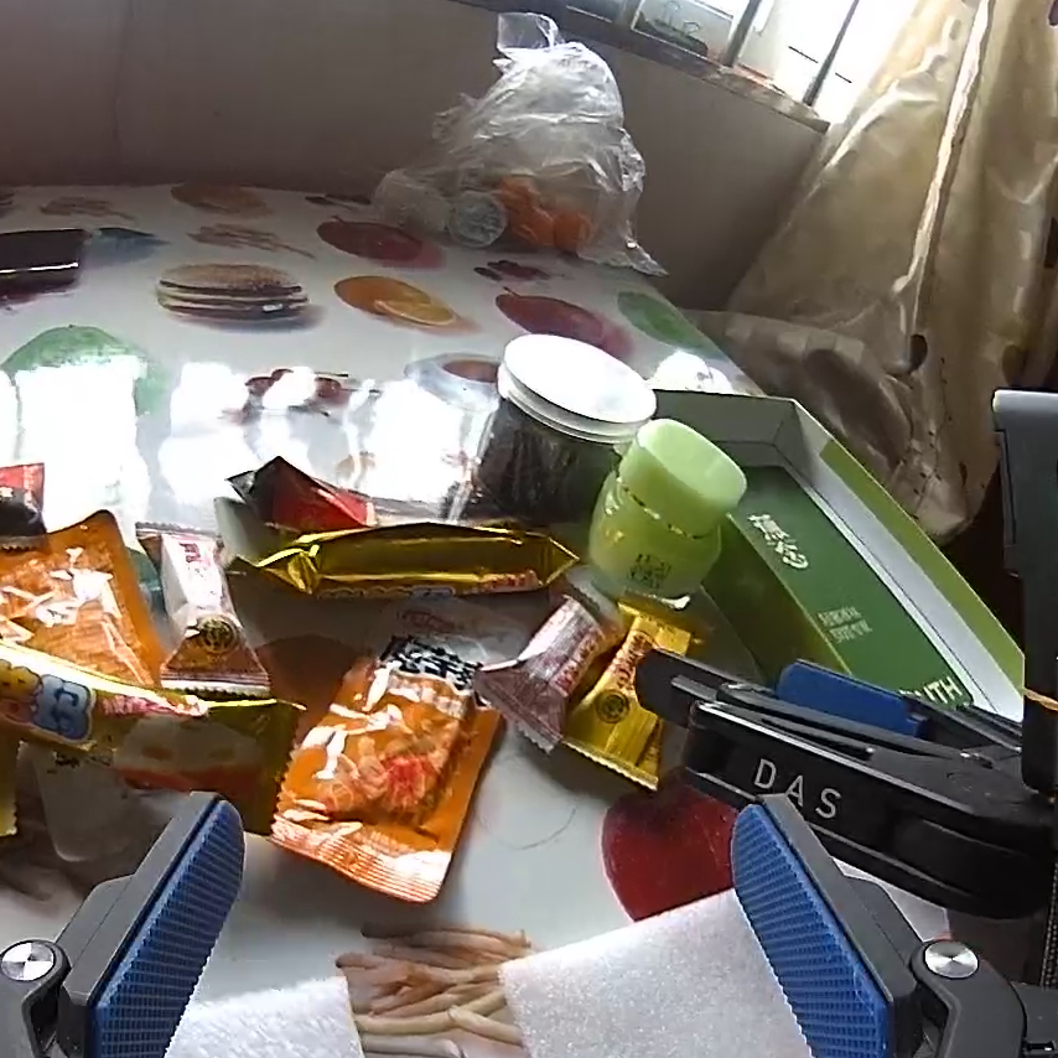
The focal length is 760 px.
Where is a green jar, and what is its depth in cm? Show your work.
Location: (655, 529)
Edges: (631, 590), (697, 433)
Apparent size = sqrt((697 - 631)^2 + (590 - 433)^2) = 170 px
Real size: about 7.1 cm
Depth = focal length * real size / apparent size = 760 * 7.1 / 170 = 31.7 cm
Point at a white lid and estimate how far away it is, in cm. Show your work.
Location: (565, 384)
Edges: (501, 359), (650, 416)
Apparent size = sqrt((650 - 501)^2 + (416 - 359)^2) = 160 px
Real size: about 6.8 cm
Depth = focal length * real size / apparent size = 760 * 6.8 / 160 = 32.3 cm
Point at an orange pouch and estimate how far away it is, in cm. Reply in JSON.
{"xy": [379, 781], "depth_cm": 22.0}
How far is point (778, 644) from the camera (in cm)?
30.4
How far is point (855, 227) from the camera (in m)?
0.741
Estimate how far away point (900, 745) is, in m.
0.147
